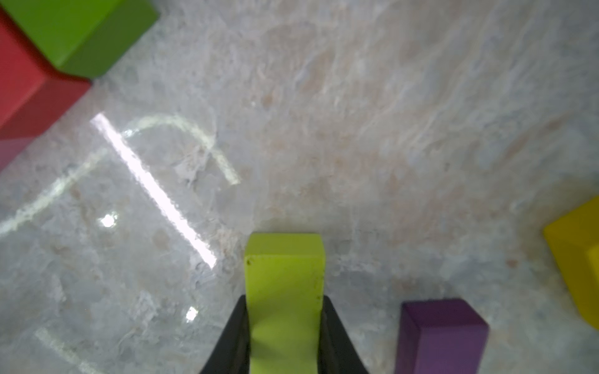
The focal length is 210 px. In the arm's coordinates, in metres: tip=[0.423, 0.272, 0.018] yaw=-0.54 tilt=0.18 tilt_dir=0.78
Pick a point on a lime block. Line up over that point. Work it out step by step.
Lime block: at (285, 265)
Spot straight below the gripper: (287, 306)
Error right in the picture ≈ -0.001 m
Error up in the picture ≈ 0.029 m
Picture right, in the arm's axes = (cos(yaw), sin(yaw)) = (cos(-0.54), sin(-0.54)) = (0.858, -0.514)
Picture up, in the arm's axes = (-sin(yaw), cos(yaw)) = (0.514, 0.858)
Move = error right * picture right + error up * picture up = -0.001 * (0.858, -0.514) + 0.029 * (0.514, 0.858) = (0.014, 0.025) m
Goal = tip + move = (0.423, 0.272) + (0.014, 0.025) = (0.437, 0.297) m
Length of the move = sqrt(0.014^2 + 0.025^2) = 0.029 m
Lined up before the move (within 0.02 m)? 0.029 >= 0.02, so no
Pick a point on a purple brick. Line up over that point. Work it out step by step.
Purple brick: at (440, 336)
Spot straight below the gripper: (287, 306)
Error right in the picture ≈ 0.066 m
Error up in the picture ≈ -0.007 m
Picture right, in the arm's axes = (cos(yaw), sin(yaw)) = (cos(-0.54), sin(-0.54)) = (0.858, -0.514)
Picture up, in the arm's axes = (-sin(yaw), cos(yaw)) = (0.514, 0.858)
Move = error right * picture right + error up * picture up = 0.066 * (0.858, -0.514) + (-0.007) * (0.514, 0.858) = (0.053, -0.040) m
Goal = tip + move = (0.423, 0.272) + (0.053, -0.040) = (0.476, 0.232) m
Length of the move = sqrt(0.053^2 + (-0.040)^2) = 0.066 m
Lined up before the move (within 0.02 m)? 0.066 >= 0.02, so no
